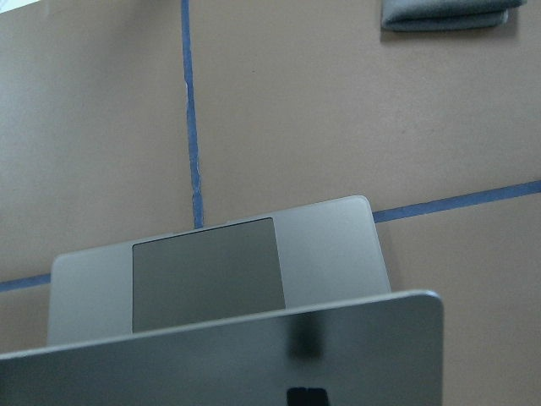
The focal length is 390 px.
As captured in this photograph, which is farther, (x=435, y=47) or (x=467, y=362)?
(x=435, y=47)

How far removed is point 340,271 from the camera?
1.050 ft

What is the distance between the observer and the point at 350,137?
0.37 m

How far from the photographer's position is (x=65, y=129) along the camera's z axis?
0.45m

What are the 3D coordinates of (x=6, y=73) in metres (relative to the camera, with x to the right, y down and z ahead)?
(-0.349, -0.169, 0.511)

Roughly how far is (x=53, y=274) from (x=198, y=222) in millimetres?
149

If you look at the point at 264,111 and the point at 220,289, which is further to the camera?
the point at 264,111

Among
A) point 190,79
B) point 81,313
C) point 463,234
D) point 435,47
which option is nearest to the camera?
point 463,234

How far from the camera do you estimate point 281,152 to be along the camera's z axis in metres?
0.38

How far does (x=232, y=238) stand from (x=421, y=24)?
279 mm

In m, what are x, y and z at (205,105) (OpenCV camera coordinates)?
(-0.071, -0.104, 0.421)

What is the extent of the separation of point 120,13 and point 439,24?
0.39m

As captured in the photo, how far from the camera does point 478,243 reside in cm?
31.3

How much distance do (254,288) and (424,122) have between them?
215mm

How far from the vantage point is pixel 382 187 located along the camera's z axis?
346mm

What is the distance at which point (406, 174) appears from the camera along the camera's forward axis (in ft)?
1.13

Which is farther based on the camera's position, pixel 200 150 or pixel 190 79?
pixel 190 79

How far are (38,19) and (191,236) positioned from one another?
417 millimetres

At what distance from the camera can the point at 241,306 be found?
0.33 meters

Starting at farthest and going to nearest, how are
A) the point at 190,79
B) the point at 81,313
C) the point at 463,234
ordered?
the point at 190,79 → the point at 81,313 → the point at 463,234

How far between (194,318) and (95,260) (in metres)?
0.12

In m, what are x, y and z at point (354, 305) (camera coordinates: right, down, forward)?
(0.030, 0.038, 0.142)

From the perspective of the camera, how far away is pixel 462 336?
0.957 feet
